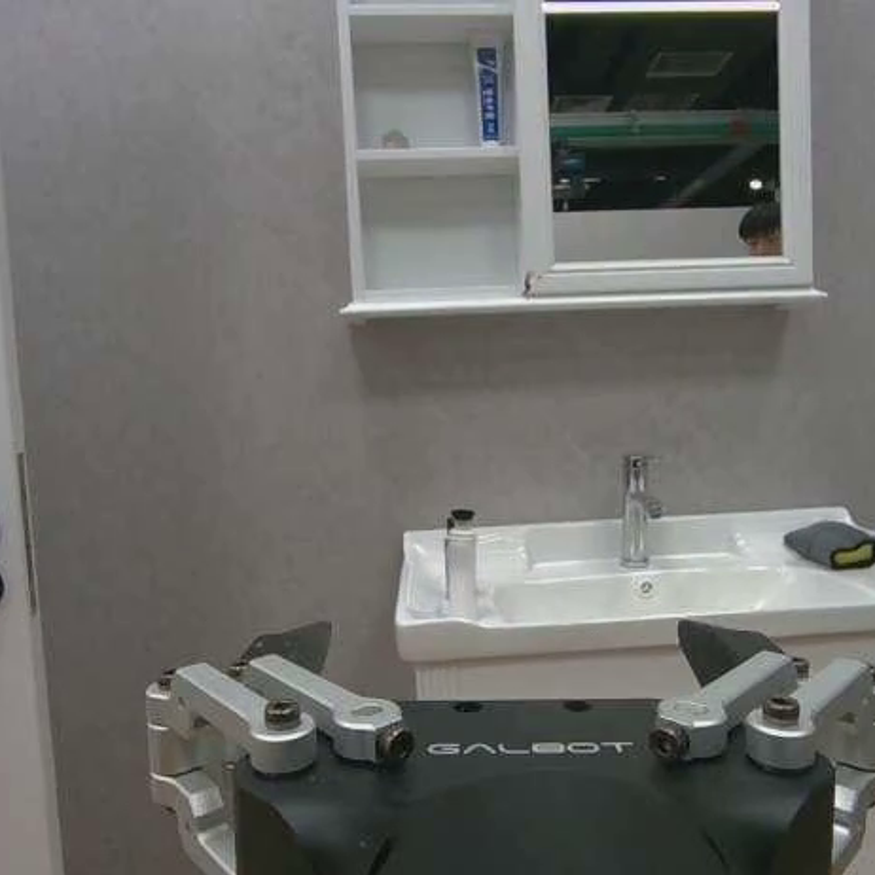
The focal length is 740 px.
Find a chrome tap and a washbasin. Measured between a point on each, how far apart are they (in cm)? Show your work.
Chrome tap: at (642, 506), depth ≈ 123.9 cm
Washbasin: at (553, 586), depth ≈ 119.7 cm
Difference in the image plane ≈ 19.8 cm
Depth difference = 123.9 - 119.7 = 4.2 cm
Total distance = √(difference in the image plane² + depth difference²) = √(19.8² + 4.2²) = 20.2 cm
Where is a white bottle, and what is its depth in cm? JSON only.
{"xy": [461, 535], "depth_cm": 95.3}
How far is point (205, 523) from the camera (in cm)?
128.6
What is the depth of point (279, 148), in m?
1.242
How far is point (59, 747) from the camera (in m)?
1.302
